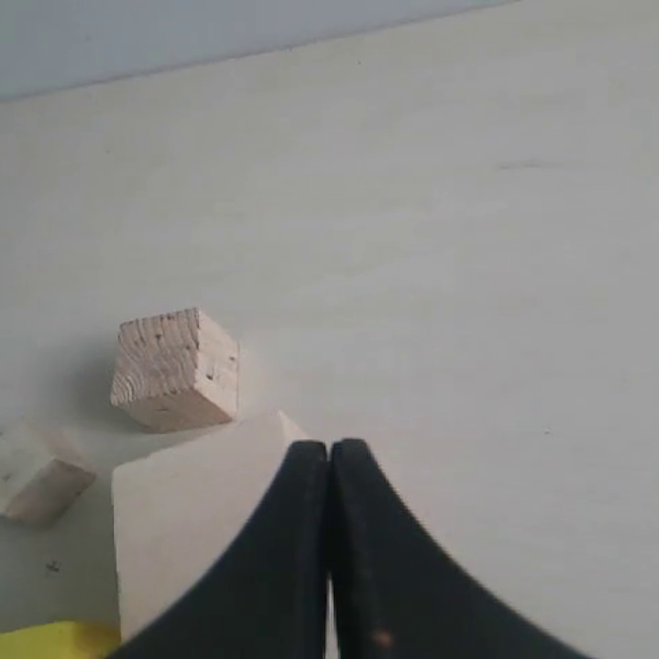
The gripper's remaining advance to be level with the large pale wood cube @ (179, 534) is 0.125 meters.
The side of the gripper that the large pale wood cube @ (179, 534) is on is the left.
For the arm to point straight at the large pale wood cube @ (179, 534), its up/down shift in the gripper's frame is 0.110 meters down.
